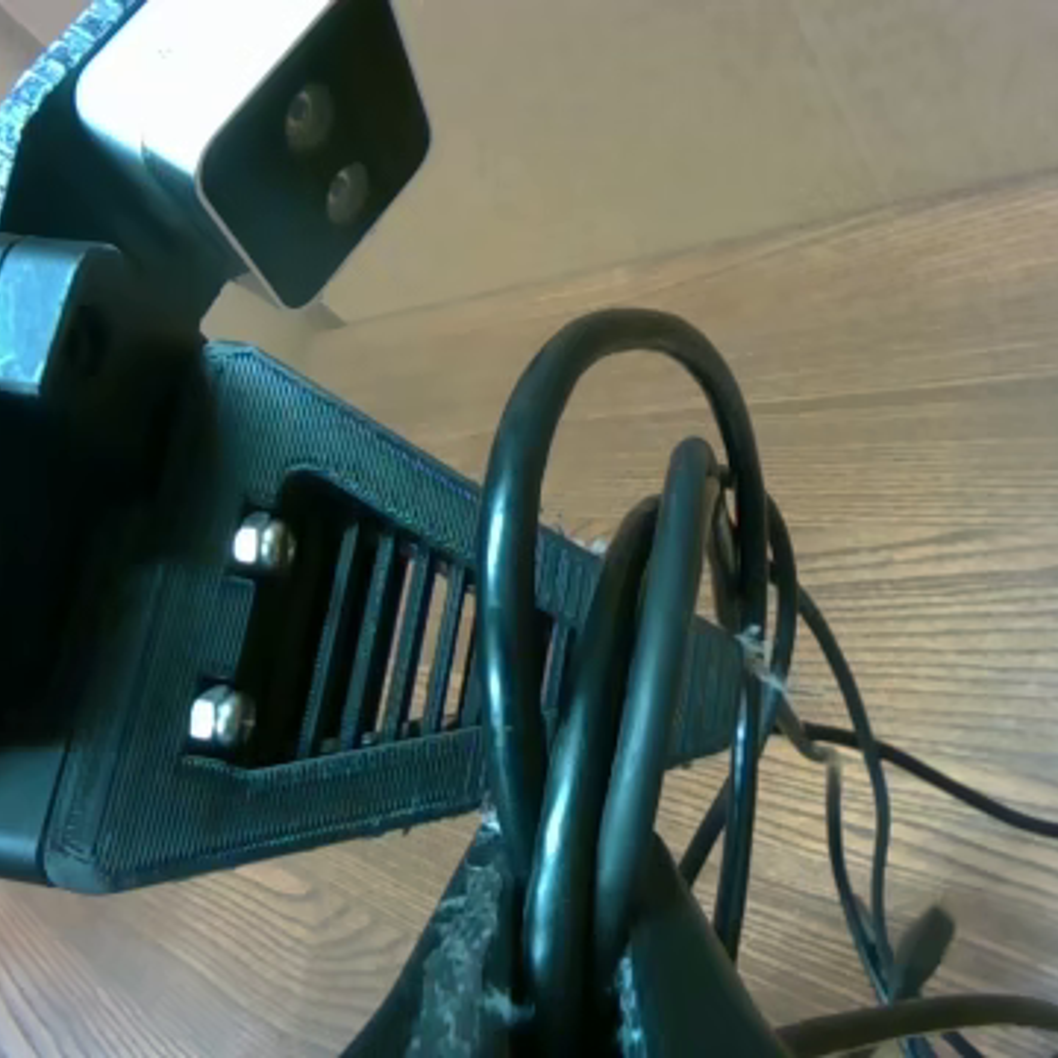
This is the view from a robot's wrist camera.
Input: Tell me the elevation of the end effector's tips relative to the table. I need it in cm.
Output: 33.6
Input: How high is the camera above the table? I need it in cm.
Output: 41.4
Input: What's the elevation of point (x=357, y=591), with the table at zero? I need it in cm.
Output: 34.9
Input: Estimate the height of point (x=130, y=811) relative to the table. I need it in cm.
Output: 36.1
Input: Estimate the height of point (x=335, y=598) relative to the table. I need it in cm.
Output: 35.2
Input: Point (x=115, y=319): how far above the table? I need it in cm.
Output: 39.0
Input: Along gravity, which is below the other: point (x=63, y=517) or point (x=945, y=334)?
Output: point (x=945, y=334)
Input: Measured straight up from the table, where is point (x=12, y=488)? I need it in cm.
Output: 38.8
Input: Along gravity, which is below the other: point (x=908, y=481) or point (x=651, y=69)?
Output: point (x=908, y=481)
